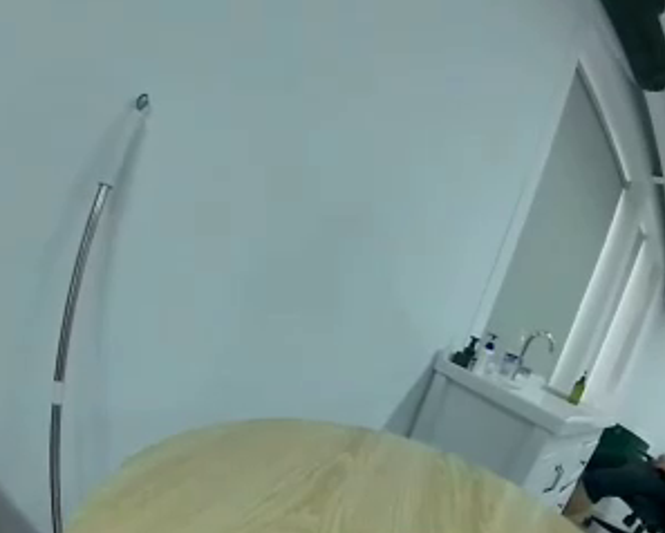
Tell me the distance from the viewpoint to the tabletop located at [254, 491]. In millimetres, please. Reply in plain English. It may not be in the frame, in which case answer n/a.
The tabletop located at [254, 491] has a depth from the camera of 289 millimeters.

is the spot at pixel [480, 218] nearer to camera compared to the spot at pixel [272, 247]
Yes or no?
no

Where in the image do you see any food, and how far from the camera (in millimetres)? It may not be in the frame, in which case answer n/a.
n/a

